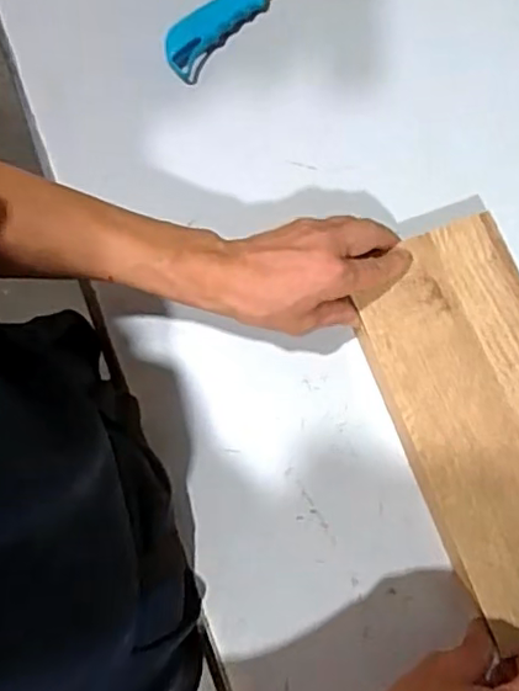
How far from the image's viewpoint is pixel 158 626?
464mm

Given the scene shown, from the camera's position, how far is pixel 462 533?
485 millimetres

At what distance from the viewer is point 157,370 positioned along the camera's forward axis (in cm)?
57.2

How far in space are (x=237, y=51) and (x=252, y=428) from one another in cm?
35.9

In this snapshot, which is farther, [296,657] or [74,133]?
[74,133]

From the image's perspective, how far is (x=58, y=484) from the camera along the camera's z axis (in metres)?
0.346

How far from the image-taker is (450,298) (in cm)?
52.4

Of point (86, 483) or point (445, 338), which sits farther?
point (445, 338)

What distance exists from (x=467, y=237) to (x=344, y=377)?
15.0 cm

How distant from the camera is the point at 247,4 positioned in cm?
63.7

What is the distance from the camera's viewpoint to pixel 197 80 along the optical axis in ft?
2.089

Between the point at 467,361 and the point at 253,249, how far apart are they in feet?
0.600

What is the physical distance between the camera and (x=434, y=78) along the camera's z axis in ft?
2.024

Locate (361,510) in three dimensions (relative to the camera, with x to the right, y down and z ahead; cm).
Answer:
(8.1, 12.7, 54.0)

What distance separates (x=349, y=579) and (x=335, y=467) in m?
0.082

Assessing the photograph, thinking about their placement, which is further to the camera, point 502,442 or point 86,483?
point 502,442

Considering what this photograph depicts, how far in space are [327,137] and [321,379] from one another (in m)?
0.225

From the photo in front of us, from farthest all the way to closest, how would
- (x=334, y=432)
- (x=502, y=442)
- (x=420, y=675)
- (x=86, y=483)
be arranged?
(x=334, y=432)
(x=502, y=442)
(x=420, y=675)
(x=86, y=483)

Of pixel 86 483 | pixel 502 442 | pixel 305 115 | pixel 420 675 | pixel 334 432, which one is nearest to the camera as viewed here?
pixel 86 483

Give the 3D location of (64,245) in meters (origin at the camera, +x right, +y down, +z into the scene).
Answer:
(-0.124, -0.065, 0.451)

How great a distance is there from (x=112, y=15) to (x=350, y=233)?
35.1 centimetres

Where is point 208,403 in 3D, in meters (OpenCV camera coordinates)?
(-0.039, 0.045, 0.563)

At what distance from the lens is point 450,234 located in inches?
20.91
